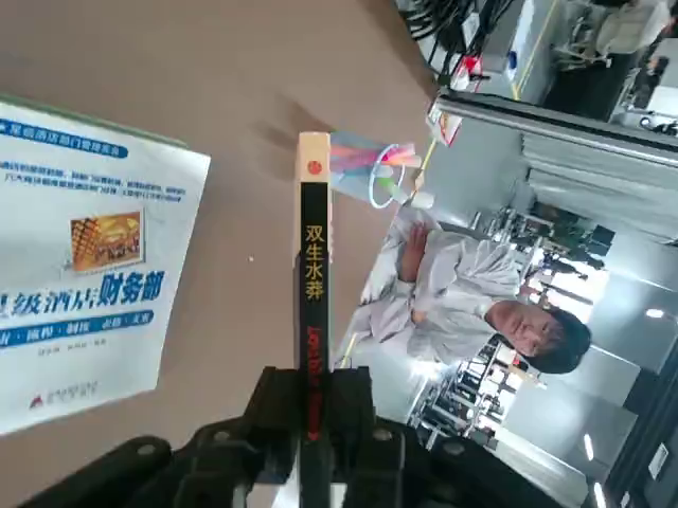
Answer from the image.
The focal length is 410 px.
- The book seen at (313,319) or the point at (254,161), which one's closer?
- the book seen at (313,319)
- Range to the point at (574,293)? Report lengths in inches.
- 233.6 inches
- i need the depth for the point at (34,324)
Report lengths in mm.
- 296 millimeters
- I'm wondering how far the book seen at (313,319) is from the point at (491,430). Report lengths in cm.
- 697.5 centimeters
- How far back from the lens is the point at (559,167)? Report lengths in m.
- 5.122 meters
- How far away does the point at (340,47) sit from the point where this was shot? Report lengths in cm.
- 52.4 centimeters
